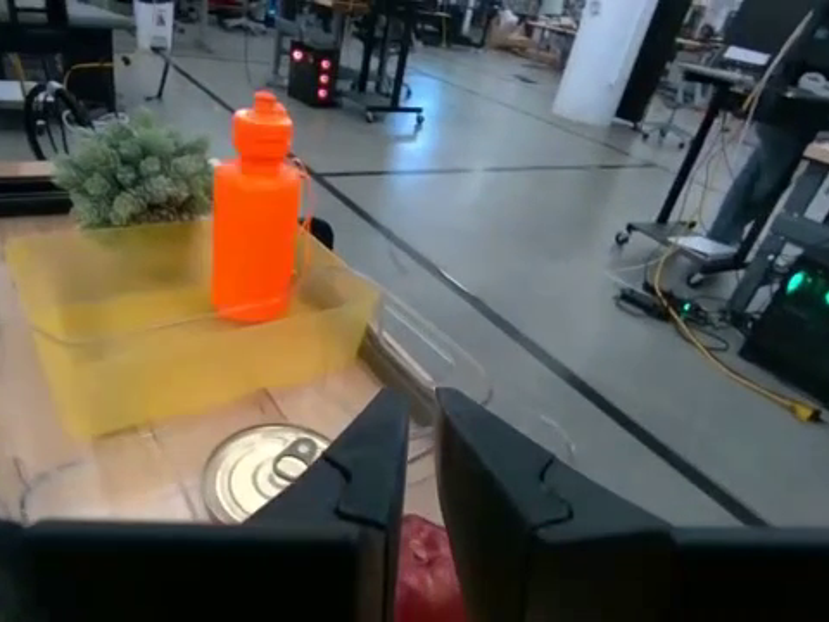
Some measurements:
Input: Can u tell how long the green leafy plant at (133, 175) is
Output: 13.1 centimeters.
